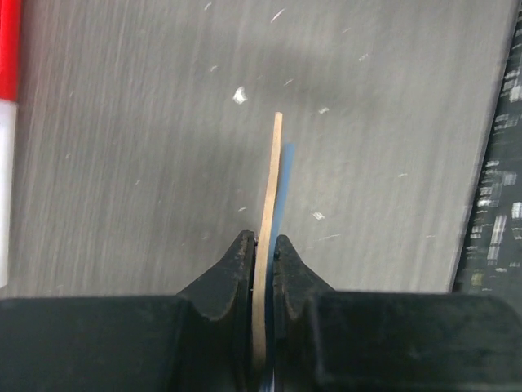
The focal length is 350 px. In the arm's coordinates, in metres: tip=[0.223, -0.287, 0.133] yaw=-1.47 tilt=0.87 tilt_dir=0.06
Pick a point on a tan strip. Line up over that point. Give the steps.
Tan strip: pixel (263, 249)
Where the gripper would land: (257, 221)
Offset right in the picture ≈ 0.000 m
Offset up in the picture ≈ 0.002 m
Picture right, in the arm's axes = (cos(yaw), sin(yaw)) = (cos(-1.47), sin(-1.47)) = (0.101, -0.995)
Picture up, in the arm's axes = (-sin(yaw), cos(yaw)) = (0.995, 0.101)
Move = offset right × picture right + offset up × picture up = 0.000 × (0.101, -0.995) + 0.002 × (0.995, 0.101) = (0.002, 0.000) m
Target = tip + move = (0.223, -0.287) + (0.002, 0.000) = (0.225, -0.287) m
Distance to move = √(0.002² + 0.000²) = 0.002 m
Lined up already (within 0.02 m)? 0.002 < 0.02, so yes
